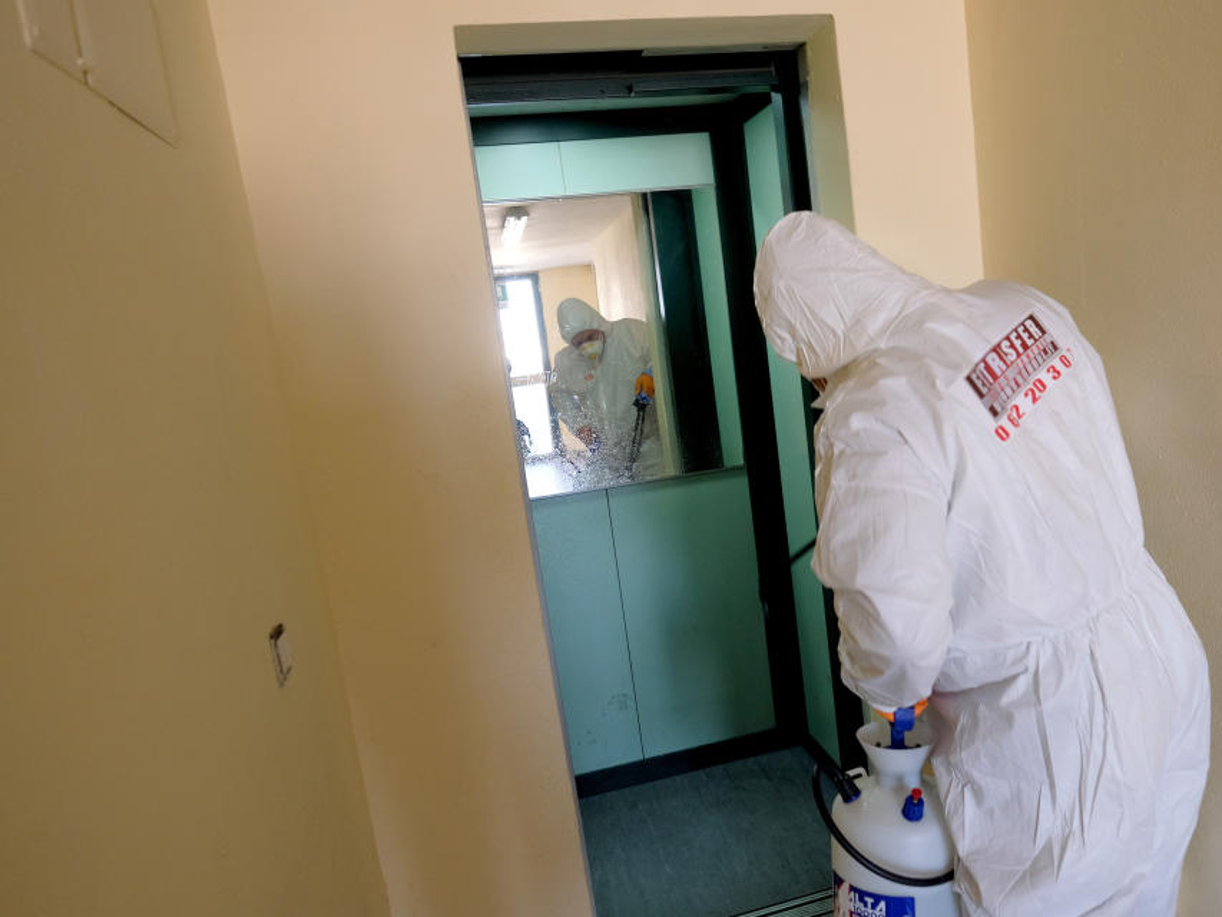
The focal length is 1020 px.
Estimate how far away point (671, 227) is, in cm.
314.5
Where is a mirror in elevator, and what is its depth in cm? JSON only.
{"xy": [616, 338], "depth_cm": 312.0}
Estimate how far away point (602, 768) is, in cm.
334.6
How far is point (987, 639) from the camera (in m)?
1.833
